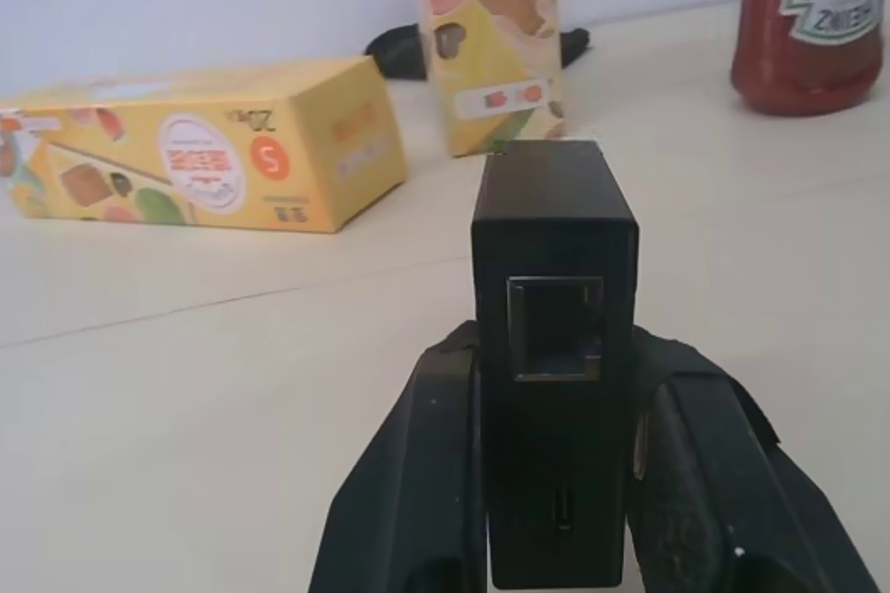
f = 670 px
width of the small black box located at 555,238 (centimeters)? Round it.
The small black box located at 555,238: about 2 cm.
